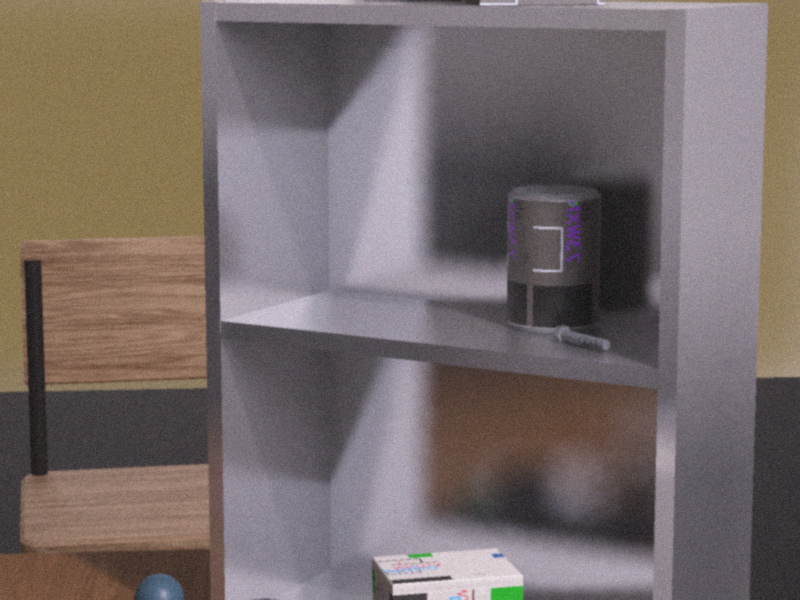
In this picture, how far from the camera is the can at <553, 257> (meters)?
1.56
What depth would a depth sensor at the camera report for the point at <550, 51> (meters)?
1.63
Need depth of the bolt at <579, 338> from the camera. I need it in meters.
1.52
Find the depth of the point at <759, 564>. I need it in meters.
4.34
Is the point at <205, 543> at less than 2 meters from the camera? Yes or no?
No
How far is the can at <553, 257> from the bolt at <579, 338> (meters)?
0.08
